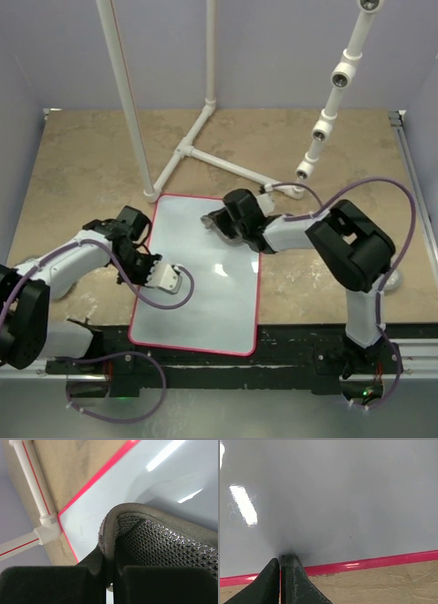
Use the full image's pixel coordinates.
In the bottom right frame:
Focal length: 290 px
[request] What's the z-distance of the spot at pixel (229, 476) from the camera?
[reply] 128 mm
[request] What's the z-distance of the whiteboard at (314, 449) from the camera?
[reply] 124 mm
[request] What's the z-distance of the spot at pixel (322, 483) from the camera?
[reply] 131 mm
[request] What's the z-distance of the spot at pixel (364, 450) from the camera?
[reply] 125 mm
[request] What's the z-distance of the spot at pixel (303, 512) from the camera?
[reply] 138 mm
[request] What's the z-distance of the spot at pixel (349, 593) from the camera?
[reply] 167 mm
